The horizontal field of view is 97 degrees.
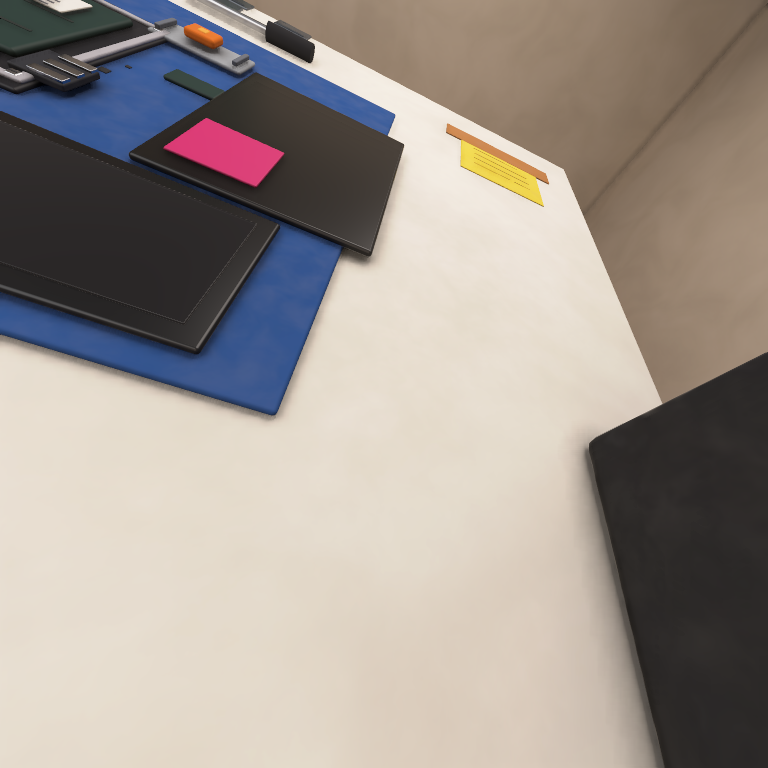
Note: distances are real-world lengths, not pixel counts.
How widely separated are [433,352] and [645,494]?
29.1cm

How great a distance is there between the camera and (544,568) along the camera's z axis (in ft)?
1.167

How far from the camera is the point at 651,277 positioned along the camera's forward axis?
2119 millimetres

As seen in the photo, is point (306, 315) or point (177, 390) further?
point (306, 315)

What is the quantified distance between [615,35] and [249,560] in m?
3.397

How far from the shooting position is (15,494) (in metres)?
0.245

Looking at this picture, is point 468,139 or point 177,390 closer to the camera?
point 177,390

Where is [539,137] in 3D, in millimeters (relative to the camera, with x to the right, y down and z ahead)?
(1201, -1904, 2618)

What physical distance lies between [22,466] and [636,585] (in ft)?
1.837

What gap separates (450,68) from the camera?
93.82 inches

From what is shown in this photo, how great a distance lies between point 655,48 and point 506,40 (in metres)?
0.939

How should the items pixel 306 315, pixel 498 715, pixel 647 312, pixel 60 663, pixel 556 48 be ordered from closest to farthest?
1. pixel 60 663
2. pixel 498 715
3. pixel 306 315
4. pixel 647 312
5. pixel 556 48

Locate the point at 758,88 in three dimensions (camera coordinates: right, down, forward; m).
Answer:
(2.046, -1.615, 1.852)

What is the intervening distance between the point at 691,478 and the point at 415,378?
299 mm

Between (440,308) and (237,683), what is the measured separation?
482 millimetres

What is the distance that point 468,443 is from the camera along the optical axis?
1.345ft

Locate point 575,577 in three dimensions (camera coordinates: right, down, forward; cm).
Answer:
(20.5, 20.7, 36.2)

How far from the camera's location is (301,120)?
67.2 centimetres

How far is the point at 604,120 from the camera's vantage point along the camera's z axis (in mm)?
2483

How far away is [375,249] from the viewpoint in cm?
56.0

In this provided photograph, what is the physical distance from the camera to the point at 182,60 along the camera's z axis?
0.664 meters

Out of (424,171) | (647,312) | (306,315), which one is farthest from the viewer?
(647,312)
